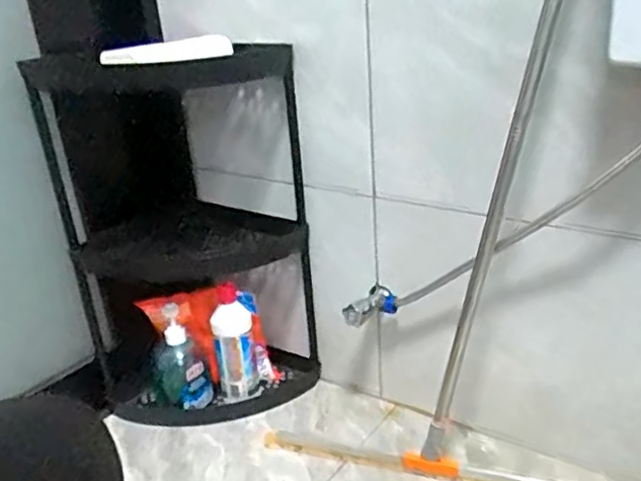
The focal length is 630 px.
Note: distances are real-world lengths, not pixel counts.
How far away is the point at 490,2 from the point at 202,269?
62.4 cm

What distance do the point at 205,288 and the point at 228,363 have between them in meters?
0.145

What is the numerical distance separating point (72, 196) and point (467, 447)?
670mm

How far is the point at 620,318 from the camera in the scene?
30.72 inches

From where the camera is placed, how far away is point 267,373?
113.6 centimetres

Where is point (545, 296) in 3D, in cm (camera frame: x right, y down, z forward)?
(30.2, 7.4, 82.3)

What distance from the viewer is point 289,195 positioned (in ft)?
3.333

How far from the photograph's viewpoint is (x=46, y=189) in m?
0.936

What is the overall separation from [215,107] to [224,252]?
23.6 centimetres

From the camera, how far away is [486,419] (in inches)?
36.60

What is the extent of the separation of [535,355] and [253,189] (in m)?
0.510

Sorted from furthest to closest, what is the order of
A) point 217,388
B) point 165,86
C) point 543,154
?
point 217,388 > point 165,86 > point 543,154

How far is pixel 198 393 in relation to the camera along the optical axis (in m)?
1.049

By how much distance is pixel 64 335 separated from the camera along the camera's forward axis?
987 millimetres

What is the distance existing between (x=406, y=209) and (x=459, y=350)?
218 mm

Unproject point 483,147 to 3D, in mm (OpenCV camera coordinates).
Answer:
(206, -118, 791)

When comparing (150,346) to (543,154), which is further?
(150,346)

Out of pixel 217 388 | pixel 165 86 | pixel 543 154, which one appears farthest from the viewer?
pixel 217 388

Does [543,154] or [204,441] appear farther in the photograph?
[204,441]

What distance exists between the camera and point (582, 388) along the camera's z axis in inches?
33.26

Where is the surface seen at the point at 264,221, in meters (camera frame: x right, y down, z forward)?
(-0.090, -0.030, 1.052)

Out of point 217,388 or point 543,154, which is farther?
point 217,388

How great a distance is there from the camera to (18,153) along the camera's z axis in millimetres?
916
